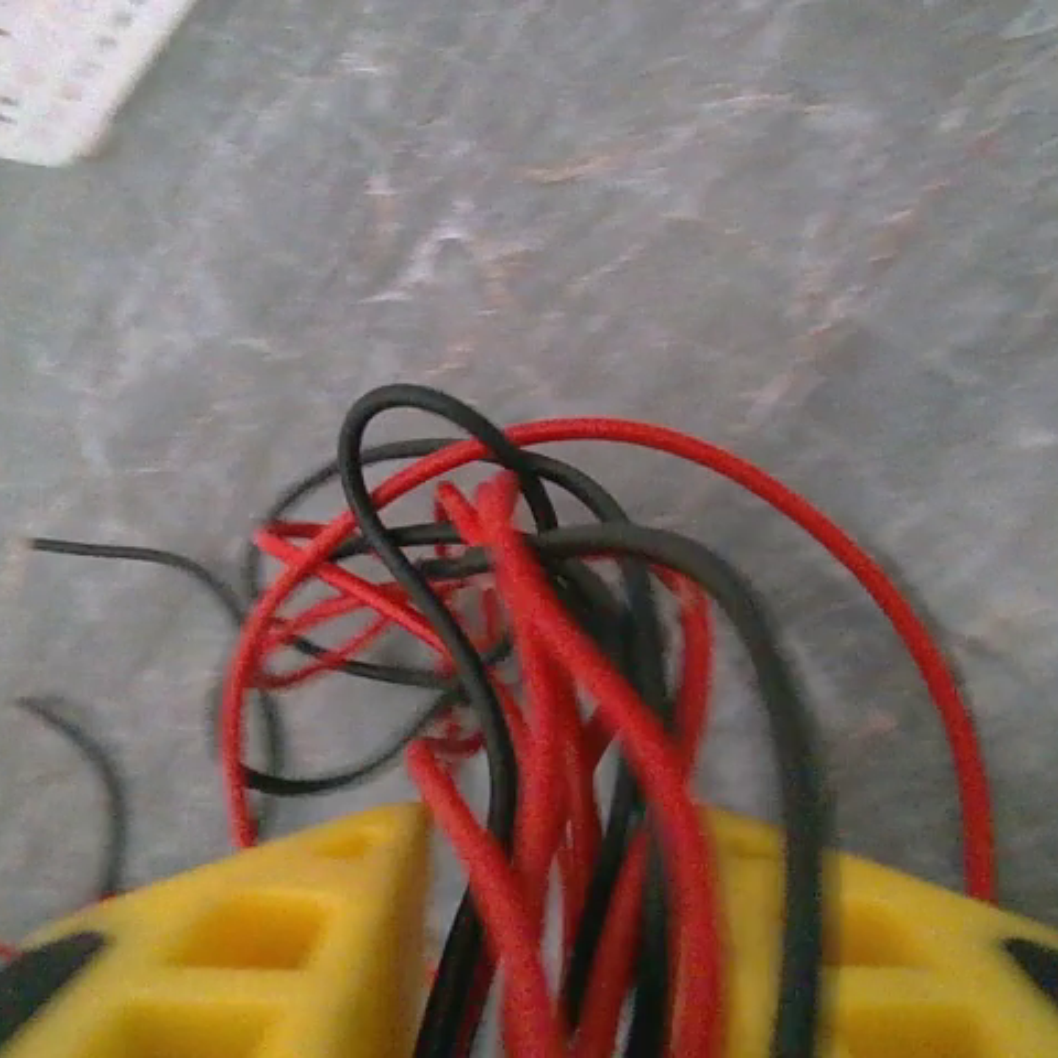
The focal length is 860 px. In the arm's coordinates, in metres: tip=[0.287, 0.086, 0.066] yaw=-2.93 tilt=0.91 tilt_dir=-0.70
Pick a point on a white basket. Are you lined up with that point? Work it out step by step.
White basket: at (27, 78)
Spot straight below the gripper: (753, 806)
Gap right in the picture ~ -0.207 m
Gap up in the picture ~ 0.207 m
Picture right, in the arm's axes = (cos(yaw), sin(yaw)) = (cos(-2.93), sin(-2.93)) = (-0.978, -0.210)
Picture up, in the arm's axes = (-sin(yaw), cos(yaw)) = (0.210, -0.978)
Move = gap right * picture right + gap up * picture up = -0.207 * (-0.978, -0.210) + 0.207 * (0.210, -0.978) = (0.246, -0.159) m
Goal = tip + move = (0.287, 0.086) + (0.246, -0.159) = (0.533, -0.073) m
Distance to move = sqrt(0.246**2 + (-0.159)**2) = 0.293 m
Lined up (within 0.02 m)? 0.293 >= 0.02, so no
